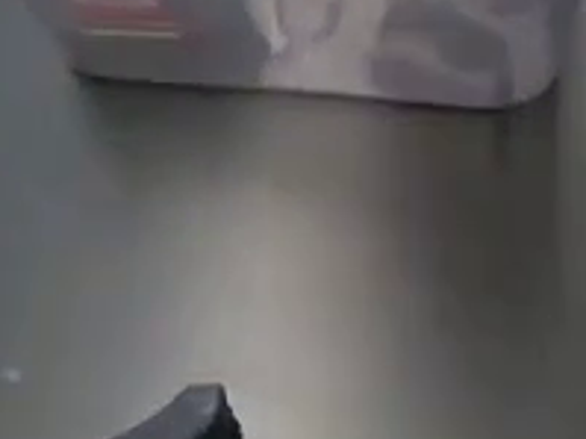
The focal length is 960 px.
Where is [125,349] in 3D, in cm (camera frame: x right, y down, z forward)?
(-4.9, 4.0, 30.3)

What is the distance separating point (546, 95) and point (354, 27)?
0.250ft

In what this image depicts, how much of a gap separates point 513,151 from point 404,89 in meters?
0.04

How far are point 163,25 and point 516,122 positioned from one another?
0.12 m

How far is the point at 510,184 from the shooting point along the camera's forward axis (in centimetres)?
31.2

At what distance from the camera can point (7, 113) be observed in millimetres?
357

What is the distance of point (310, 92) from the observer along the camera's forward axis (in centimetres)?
33.9

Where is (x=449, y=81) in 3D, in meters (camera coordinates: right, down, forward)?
(0.053, -0.046, 0.316)

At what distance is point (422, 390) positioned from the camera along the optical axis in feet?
0.92

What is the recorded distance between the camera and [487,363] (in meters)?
0.28

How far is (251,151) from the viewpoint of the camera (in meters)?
0.33

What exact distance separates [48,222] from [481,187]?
0.467ft

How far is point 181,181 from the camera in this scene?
1.089ft

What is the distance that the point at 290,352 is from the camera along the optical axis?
293 mm

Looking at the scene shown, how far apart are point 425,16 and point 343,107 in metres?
0.06

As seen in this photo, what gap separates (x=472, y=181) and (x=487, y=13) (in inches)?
2.33

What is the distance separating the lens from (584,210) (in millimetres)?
303

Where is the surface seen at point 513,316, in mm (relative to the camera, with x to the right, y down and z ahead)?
(68, 30, 287)
